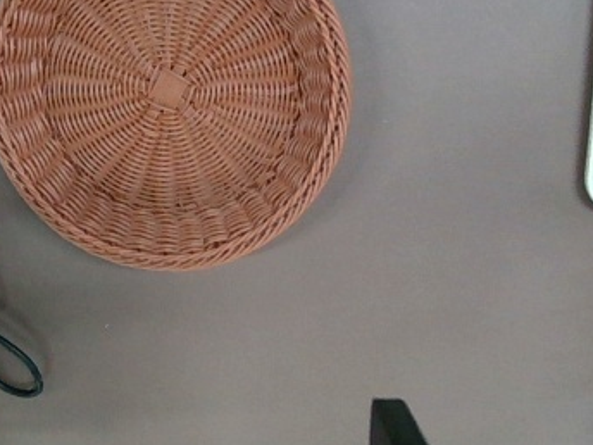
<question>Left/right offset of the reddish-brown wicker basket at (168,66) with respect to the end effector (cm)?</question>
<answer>left by 3.6 centimetres</answer>
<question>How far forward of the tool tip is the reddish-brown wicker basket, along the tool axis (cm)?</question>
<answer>about 41.8 centimetres</answer>
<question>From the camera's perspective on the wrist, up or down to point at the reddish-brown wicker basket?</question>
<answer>up</answer>
